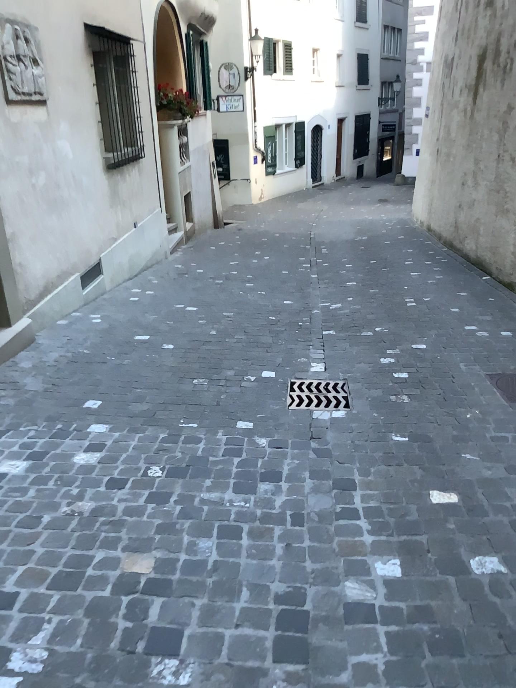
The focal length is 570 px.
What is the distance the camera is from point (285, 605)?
1.77m

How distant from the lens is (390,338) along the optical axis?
4523 millimetres

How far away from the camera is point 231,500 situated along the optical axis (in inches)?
92.2

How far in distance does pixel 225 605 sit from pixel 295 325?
333 centimetres

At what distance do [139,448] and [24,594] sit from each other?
1037 mm

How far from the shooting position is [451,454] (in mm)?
2670

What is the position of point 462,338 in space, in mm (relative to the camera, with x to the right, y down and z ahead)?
(1577, 17, 4406)

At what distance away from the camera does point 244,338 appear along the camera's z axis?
4582mm

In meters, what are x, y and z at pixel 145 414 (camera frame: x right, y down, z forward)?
(-0.62, 0.43, 3.21)

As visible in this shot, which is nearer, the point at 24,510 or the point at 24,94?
the point at 24,510

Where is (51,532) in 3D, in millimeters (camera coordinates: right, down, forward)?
(-759, 722, 2117)

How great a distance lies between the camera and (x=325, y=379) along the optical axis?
3764 millimetres

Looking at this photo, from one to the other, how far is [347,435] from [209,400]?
2.90 feet

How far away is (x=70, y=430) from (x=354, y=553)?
5.50ft

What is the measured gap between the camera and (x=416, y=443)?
2.81 meters

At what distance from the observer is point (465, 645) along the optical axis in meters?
1.60

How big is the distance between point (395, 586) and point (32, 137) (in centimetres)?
435

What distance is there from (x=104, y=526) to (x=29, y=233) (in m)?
3.18

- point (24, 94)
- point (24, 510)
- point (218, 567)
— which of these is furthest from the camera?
point (24, 94)

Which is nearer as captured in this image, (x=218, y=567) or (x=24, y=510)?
(x=218, y=567)

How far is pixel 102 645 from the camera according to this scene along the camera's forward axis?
5.30 ft

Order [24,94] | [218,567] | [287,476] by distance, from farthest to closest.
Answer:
[24,94]
[287,476]
[218,567]
